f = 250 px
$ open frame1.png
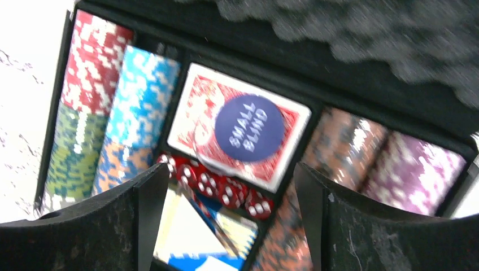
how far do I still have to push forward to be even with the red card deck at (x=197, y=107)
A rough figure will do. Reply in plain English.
0.05m forward.
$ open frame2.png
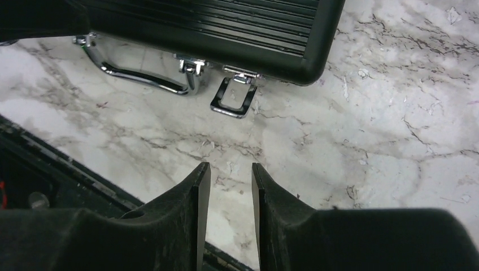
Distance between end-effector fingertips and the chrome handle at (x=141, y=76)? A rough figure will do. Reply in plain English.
I estimate 0.14m.
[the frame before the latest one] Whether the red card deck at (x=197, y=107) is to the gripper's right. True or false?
false
